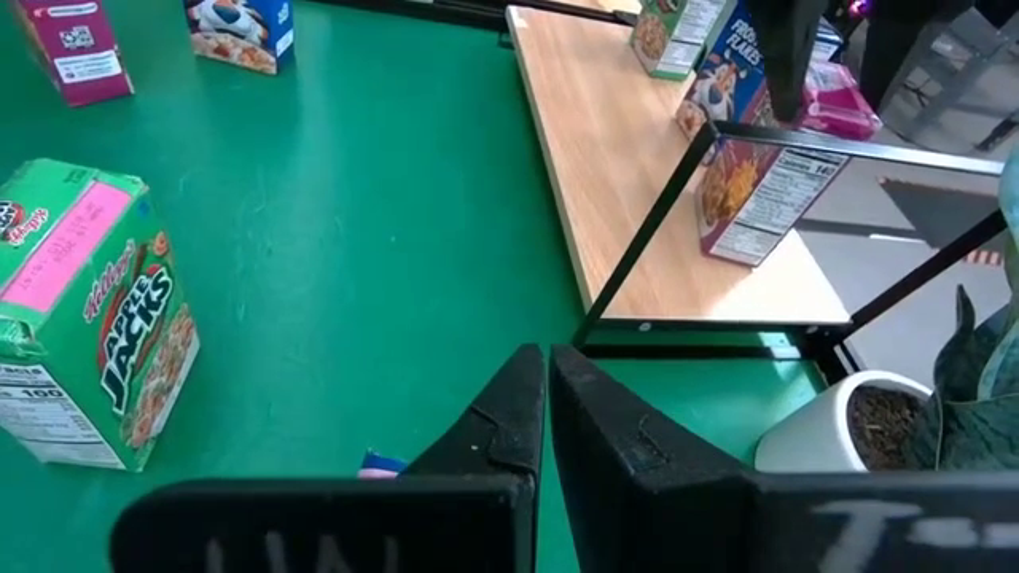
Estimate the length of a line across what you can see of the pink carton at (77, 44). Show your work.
Physical size ≈ 5.1 cm
Edge pixels: (40, 61), (111, 29)
Apparent size = √((111 − 40)² + (61 − 29)²) = 78 px
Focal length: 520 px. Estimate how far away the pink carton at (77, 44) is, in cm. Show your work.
Distance from the camera = focal length × physical size ÷ apparent size = 520 × 5.1 ÷ 78 = 34.0 cm
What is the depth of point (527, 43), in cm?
50.1
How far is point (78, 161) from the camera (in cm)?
34.6
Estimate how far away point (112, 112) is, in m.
0.38
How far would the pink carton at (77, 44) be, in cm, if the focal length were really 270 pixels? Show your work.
Distance from the camera = focal length × physical size ÷ apparent size = 270 × 5.1 ÷ 78 = 17.7 cm
